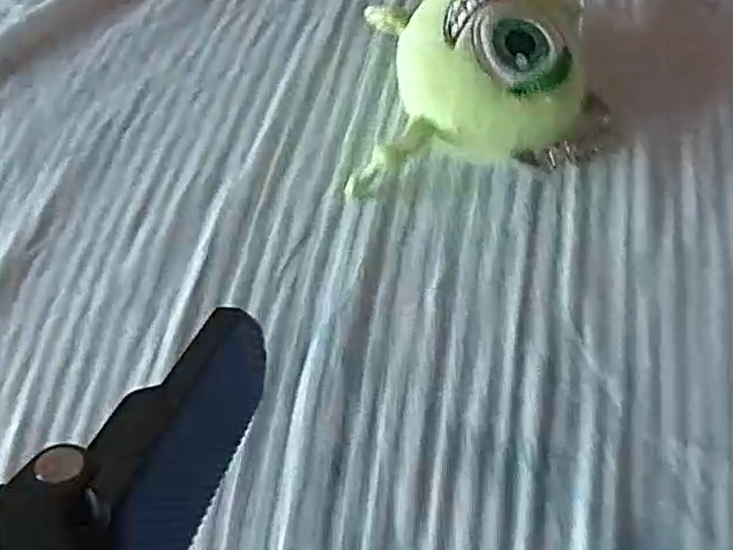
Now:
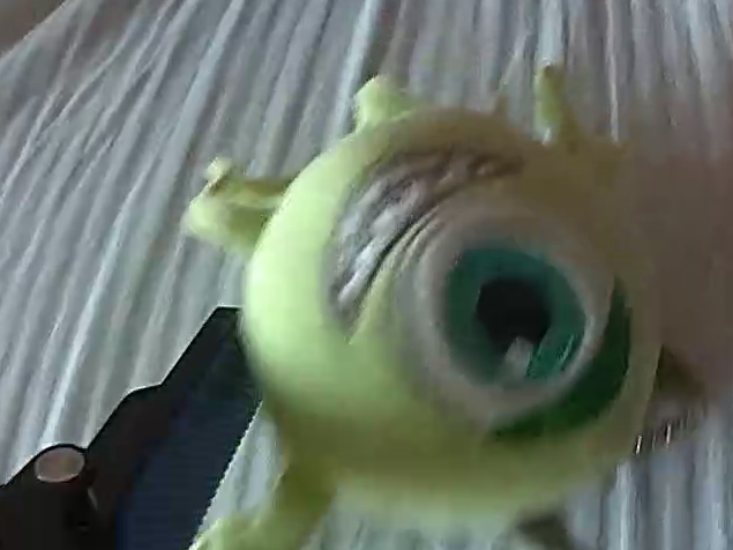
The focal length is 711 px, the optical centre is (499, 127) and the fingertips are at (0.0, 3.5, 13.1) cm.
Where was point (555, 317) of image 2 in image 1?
[538, 47]
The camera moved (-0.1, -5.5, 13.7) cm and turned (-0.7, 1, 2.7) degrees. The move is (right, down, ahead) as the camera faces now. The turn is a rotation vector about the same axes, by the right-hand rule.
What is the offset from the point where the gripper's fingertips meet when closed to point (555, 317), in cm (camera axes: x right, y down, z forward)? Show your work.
Same point in image 1: (538, 47)
Lens distortion: small
Without the rotation = (538, 47) rotated by (0.7, -1, -2.7) degrees = (522, 37)
Parallax in y = 37 - 317 = -280 px
Pixels from centre = 37 - 127 = -90 px
Depth = (focal length * move down - pixels from centre * move ahead) / parallax = (711 * (-5.5) - (-90) * 13.7) / (-280) = (-3910.5 - (-1233)) / (-280) = -2677.5 / (-280) = 9.6 cm
Right of the camera = (x - centre x) * depth / focal length = (555 - 499) * 9.6 / 711 = 0.8 cm
Down from the camera = (y - centre y) * depth / focal length = (317 - 127) * 9.6 / 711 = 2.6 cm
From the fingertips = (right, down, depth) - fingertips = (0.8, 2.6, 9.6) - (0.0, 3.5, 13.1) = (0.8, -0.9, -3.5) cm
Would the fingertips close on that exact spot? maybe
